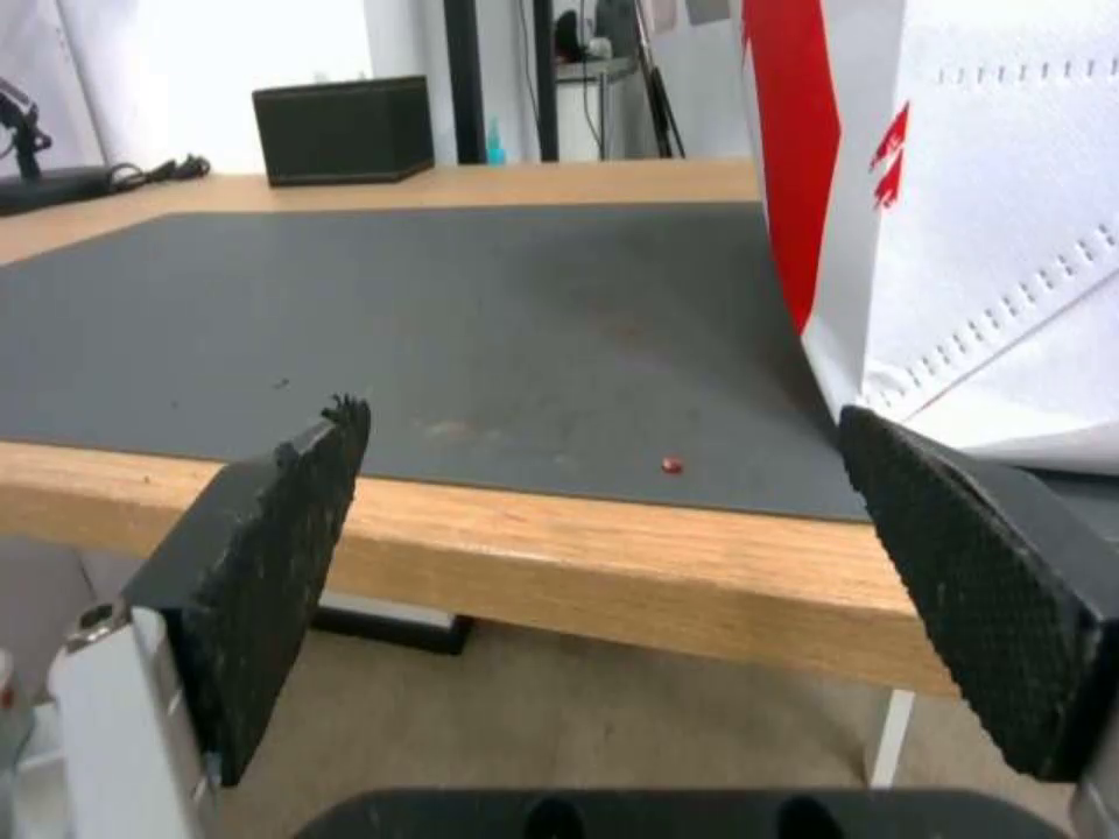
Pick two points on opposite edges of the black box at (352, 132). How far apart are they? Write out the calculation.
Real size: about 23.0 cm
Opposite edges: (261, 140), (430, 126)
Size in pixels = sqrt((430 - 261)^2 + (140 - 126)^2) = 170 px
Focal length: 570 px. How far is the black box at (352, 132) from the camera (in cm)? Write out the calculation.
Depth = focal length * real size / size in pixels = 570 * 23.0 / 170 = 77.1 cm
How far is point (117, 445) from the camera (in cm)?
28.6
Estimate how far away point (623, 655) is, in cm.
120.4
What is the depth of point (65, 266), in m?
0.547
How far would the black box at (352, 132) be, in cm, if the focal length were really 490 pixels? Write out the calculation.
Depth = focal length * real size / size in pixels = 490 * 23.0 / 170 = 66.3 cm
